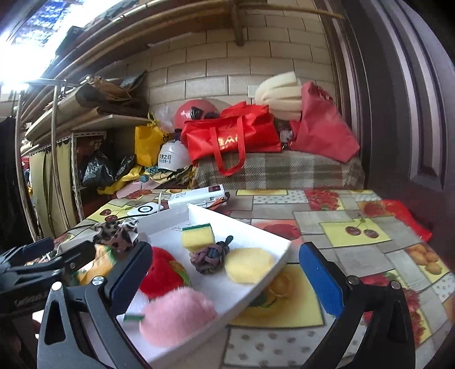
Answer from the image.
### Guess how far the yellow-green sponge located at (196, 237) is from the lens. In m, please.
The yellow-green sponge located at (196, 237) sits about 0.229 m away.

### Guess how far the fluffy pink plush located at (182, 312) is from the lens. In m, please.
The fluffy pink plush located at (182, 312) sits about 0.110 m away.

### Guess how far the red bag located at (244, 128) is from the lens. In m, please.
The red bag located at (244, 128) sits about 0.637 m away.

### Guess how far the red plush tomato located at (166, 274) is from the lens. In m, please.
The red plush tomato located at (166, 274) sits about 0.159 m away.

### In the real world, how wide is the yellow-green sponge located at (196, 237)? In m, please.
Looks like 0.033 m.

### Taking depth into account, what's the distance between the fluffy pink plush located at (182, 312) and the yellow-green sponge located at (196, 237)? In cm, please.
That's roughly 12.3 cm.

